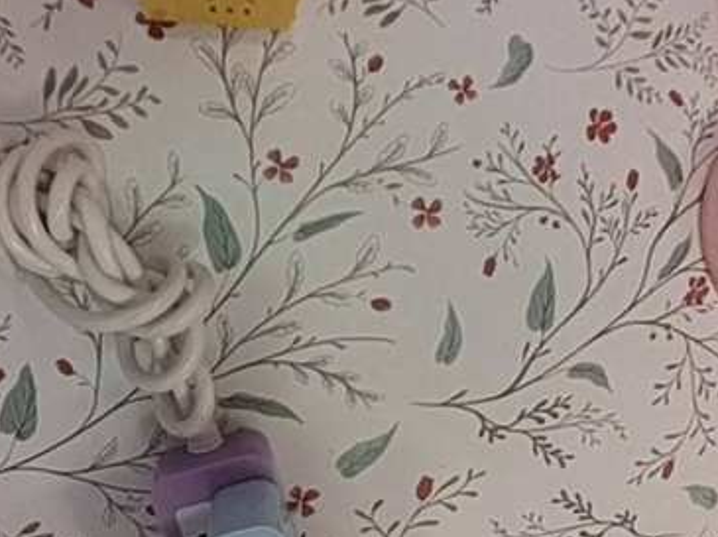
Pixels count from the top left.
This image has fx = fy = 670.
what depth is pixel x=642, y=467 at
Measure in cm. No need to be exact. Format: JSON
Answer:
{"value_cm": 31}
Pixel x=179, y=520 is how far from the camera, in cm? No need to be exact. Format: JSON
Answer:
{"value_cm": 23}
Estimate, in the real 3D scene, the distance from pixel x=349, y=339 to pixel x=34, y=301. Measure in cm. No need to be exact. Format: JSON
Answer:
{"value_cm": 13}
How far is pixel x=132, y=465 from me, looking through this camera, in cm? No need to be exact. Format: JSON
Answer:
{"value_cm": 26}
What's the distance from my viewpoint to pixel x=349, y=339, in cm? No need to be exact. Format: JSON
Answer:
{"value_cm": 27}
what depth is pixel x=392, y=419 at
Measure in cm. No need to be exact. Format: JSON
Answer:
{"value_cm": 28}
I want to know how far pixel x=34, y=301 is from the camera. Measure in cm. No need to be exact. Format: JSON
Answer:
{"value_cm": 25}
